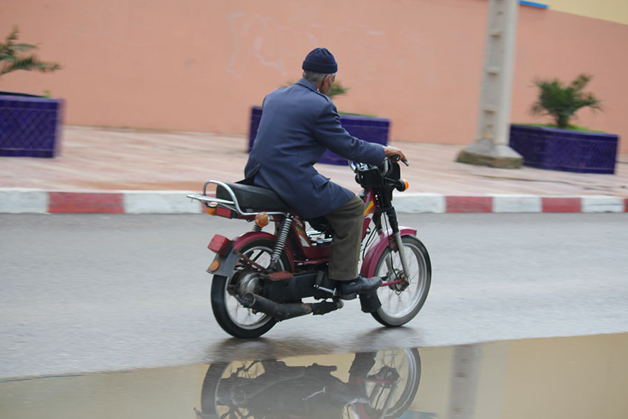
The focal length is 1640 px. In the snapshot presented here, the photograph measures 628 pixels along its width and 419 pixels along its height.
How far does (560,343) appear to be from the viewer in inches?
364

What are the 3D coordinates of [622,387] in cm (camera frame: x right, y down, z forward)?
(145, 84, 773)

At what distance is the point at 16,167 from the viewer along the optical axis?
17594mm

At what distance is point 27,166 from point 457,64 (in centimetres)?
1799

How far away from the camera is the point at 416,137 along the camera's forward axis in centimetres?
3434

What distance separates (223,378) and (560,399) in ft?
4.94

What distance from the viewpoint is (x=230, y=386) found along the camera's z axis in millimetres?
7129

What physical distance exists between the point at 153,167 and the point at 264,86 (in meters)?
11.0

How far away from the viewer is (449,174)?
2355 cm

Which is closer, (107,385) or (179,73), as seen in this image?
(107,385)

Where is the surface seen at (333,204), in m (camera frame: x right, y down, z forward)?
(0.10, -0.02, 8.37)

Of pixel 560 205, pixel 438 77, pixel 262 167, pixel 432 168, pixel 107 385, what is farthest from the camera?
pixel 438 77

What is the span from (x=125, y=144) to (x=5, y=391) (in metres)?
17.2

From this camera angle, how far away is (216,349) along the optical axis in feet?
27.1

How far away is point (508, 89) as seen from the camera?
83.9ft

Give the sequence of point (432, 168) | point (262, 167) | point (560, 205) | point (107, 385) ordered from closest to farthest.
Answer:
point (107, 385) → point (262, 167) → point (560, 205) → point (432, 168)

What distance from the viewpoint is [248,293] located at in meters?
8.18

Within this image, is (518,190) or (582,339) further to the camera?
(518,190)

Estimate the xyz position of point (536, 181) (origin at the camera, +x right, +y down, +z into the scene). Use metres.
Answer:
(3.25, -0.40, 23.95)

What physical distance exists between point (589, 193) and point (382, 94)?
1108 cm

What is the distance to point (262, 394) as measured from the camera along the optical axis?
697cm

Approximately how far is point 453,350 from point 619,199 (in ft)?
43.6

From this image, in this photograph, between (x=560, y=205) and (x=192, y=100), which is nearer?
(x=560, y=205)
